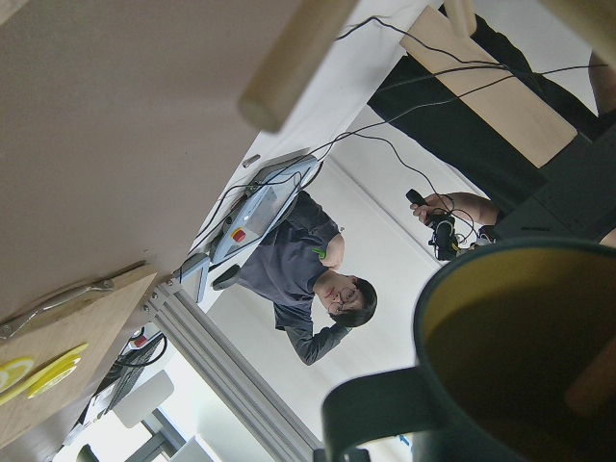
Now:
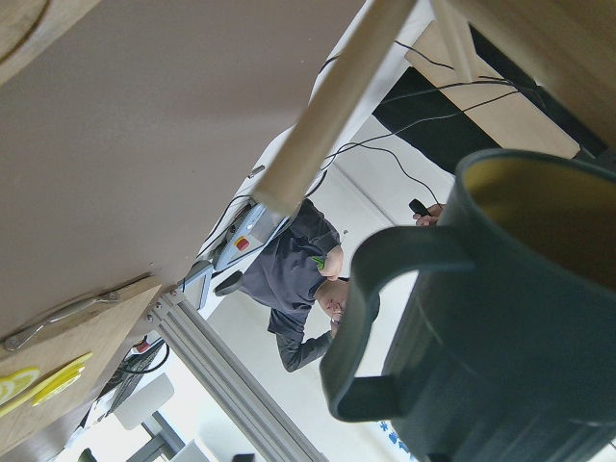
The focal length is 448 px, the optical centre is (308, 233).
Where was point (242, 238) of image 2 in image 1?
[238, 229]
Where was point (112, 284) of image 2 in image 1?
[106, 271]
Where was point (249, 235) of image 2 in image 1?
[246, 226]
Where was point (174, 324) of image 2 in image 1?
[172, 316]
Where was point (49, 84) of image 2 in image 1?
[31, 48]
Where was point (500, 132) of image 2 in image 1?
[496, 117]
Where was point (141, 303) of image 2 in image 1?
[137, 292]
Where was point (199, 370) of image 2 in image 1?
[197, 359]
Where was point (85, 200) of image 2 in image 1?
[74, 179]
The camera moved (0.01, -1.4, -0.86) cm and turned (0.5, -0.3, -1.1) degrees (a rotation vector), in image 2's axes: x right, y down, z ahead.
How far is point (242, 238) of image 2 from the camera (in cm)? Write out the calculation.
Same point in image 1: (238, 229)
Lens distortion: small
Without the rotation = (238, 229) rotated by (-0.5, 0.3, 1.1) degrees = (240, 232)
Parallax in y = 232 - 238 = -6 px, too small to triangulate
Depth ≈ 100.7 cm
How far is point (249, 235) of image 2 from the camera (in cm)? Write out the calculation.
Same point in image 1: (246, 226)
Lens distortion: small
Without the rotation = (246, 226) rotated by (-0.5, 0.3, 1.1) degrees = (249, 229)
Parallax in y = 229 - 235 = -6 px, too small to triangulate
Depth ≈ 104.6 cm
